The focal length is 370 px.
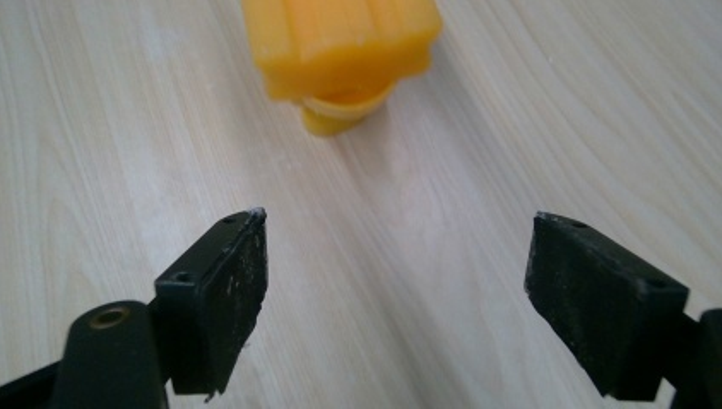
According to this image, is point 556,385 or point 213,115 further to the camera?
point 213,115

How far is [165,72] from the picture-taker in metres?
0.229

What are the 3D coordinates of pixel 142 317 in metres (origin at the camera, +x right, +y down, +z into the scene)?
(-0.037, 0.019, 0.062)

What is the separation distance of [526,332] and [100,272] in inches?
8.70

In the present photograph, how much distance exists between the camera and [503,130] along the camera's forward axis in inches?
8.65

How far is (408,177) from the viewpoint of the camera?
0.690ft

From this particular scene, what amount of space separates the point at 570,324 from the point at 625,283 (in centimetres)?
2.0

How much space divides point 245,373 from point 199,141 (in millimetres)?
130

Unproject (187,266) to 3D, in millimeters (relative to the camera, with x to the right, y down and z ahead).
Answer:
(-32, 11, 69)

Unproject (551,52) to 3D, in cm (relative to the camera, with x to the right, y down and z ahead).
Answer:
(12.2, -9.7, 23.6)

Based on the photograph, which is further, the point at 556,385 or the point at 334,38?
the point at 556,385

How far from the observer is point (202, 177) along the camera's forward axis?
0.685 feet

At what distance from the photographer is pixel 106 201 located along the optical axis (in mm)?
204

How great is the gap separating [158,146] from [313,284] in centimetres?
12.1

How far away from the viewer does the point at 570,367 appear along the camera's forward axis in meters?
0.183

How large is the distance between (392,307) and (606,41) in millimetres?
219

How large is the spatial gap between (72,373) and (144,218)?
0.171 m

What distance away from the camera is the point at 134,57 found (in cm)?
23.3

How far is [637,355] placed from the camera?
0.066 m

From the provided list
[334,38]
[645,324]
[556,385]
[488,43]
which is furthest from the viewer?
[488,43]

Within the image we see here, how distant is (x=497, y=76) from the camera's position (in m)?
0.230

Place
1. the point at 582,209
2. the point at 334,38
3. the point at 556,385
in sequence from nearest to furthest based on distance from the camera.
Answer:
the point at 334,38 < the point at 556,385 < the point at 582,209

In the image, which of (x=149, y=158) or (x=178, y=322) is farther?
(x=149, y=158)
